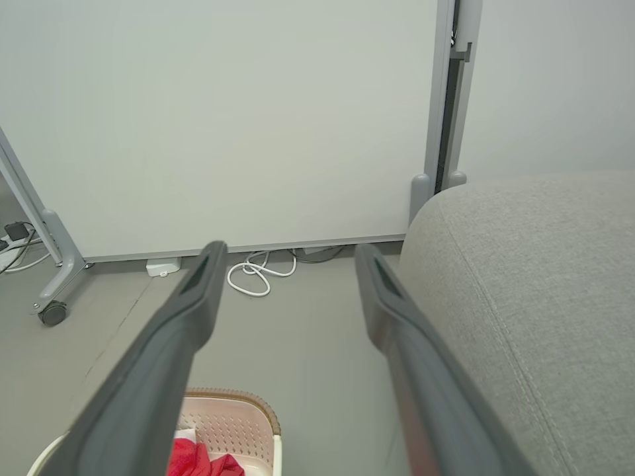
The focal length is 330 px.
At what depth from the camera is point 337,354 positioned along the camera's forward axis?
2.150ft

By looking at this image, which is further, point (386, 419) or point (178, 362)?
point (386, 419)

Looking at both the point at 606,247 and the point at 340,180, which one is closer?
the point at 606,247

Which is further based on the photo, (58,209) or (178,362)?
(58,209)

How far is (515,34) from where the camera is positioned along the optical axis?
1.937 feet

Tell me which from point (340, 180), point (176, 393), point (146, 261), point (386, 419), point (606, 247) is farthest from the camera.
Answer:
point (146, 261)

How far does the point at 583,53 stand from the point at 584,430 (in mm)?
703

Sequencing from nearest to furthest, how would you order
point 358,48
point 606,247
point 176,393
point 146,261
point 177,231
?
point 176,393 → point 606,247 → point 358,48 → point 177,231 → point 146,261

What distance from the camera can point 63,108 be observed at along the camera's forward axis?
0.65 metres

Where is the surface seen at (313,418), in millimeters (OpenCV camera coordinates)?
(-7, 309, 551)

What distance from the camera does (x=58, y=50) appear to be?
1.910 feet

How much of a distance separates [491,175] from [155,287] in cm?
89.5

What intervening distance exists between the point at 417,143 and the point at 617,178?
358mm

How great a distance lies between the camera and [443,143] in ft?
2.37

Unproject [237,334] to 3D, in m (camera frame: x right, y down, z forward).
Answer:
(-0.179, 0.217, 0.711)

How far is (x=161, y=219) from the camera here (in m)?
0.81

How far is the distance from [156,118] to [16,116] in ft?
1.08

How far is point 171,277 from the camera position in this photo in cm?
89.4

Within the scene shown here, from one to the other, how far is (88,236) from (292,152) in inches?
24.25

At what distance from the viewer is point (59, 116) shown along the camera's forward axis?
25.75 inches

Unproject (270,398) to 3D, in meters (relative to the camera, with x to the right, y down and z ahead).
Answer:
(-0.086, 0.294, 0.584)

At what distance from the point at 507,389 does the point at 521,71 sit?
0.63 metres

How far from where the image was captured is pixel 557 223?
0.34 metres
